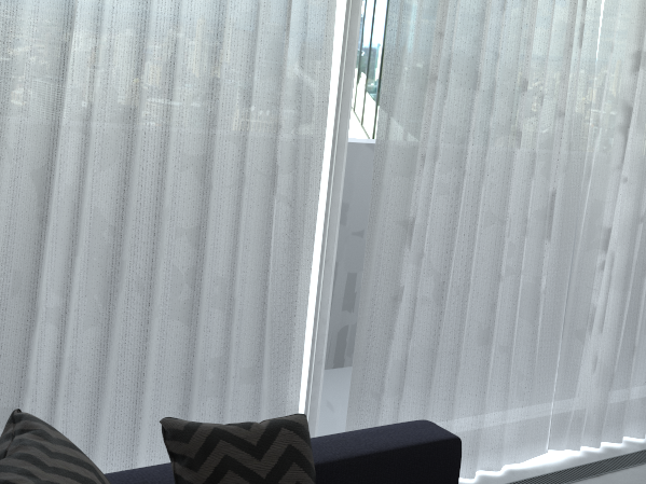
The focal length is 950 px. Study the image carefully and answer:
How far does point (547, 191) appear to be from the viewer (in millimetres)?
3804

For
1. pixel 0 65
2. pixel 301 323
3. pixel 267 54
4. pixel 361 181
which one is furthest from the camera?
pixel 361 181

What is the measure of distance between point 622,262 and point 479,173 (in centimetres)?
103

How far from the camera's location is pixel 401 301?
3.45 metres

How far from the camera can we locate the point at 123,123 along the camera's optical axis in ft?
9.21

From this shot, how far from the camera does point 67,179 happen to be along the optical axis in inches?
110

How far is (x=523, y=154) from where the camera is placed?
375 centimetres

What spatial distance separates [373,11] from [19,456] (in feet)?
6.87

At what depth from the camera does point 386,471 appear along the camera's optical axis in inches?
110

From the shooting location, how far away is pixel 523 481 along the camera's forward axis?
3918mm

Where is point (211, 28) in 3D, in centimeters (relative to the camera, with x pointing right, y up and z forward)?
(-34, 65, 289)

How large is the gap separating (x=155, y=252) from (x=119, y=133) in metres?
0.39

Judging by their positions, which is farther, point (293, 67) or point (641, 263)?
point (641, 263)

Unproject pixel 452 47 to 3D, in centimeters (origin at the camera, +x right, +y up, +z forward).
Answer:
(47, 70, 339)

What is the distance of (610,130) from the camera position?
3.99m

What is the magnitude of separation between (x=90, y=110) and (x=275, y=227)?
77cm

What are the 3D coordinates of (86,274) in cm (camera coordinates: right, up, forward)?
(-70, -9, 290)

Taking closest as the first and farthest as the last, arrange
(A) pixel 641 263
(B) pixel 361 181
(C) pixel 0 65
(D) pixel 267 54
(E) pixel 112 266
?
(C) pixel 0 65
(E) pixel 112 266
(D) pixel 267 54
(B) pixel 361 181
(A) pixel 641 263

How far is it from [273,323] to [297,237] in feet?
1.01

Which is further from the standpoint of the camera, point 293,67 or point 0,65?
point 293,67

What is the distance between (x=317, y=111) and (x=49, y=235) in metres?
0.96

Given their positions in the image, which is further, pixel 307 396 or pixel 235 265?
pixel 307 396

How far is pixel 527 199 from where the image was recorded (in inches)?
148
